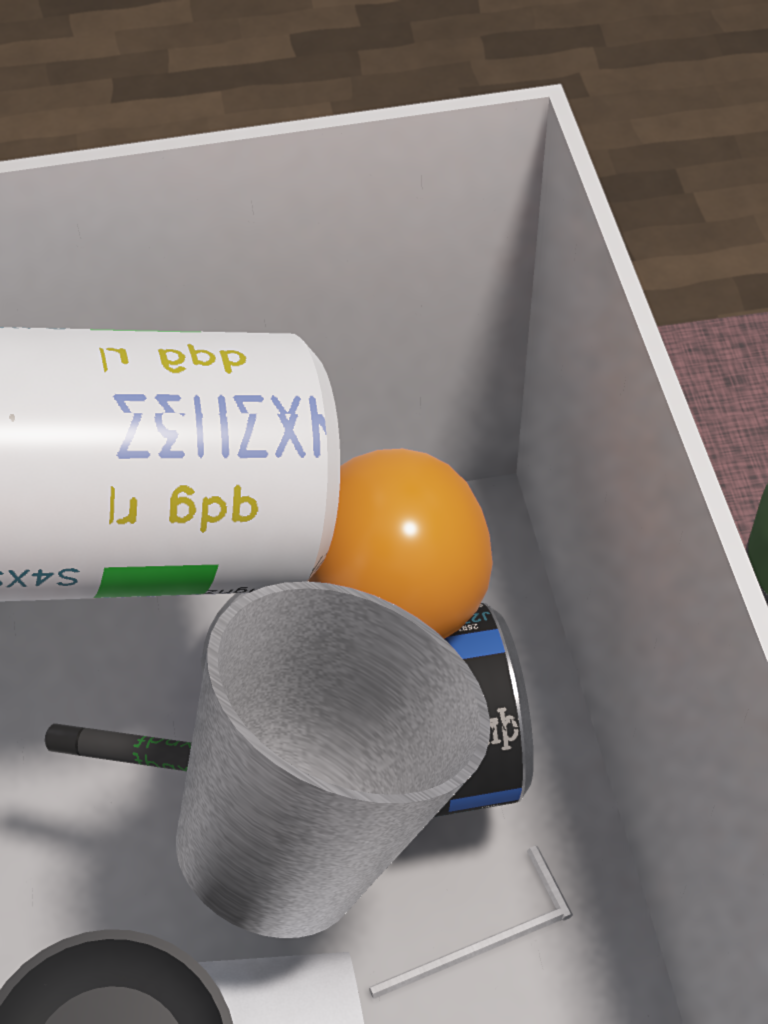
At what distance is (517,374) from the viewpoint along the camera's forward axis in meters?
0.68

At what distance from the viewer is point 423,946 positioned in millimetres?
601

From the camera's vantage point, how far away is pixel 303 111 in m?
2.09

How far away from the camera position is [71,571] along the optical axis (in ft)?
1.57

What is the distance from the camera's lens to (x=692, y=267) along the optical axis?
1.92 m

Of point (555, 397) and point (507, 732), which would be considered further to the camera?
point (555, 397)

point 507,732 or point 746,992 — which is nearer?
point 746,992

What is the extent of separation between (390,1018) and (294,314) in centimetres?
26.8

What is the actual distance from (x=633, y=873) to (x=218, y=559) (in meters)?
0.23

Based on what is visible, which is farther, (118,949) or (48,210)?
(48,210)

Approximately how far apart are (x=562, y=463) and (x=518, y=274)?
7.6 centimetres

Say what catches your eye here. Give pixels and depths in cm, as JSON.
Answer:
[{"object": "cup", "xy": [338, 725], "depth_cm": 50.7}]

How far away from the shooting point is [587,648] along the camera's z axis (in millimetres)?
641

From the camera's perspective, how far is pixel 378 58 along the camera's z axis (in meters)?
2.15

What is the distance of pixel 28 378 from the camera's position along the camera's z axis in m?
0.47

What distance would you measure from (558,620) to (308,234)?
0.21m

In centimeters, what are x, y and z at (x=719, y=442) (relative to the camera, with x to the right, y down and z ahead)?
(15.7, -3.2, 74.5)

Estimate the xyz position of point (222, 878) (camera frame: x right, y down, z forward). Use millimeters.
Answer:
(-47, 107, 464)
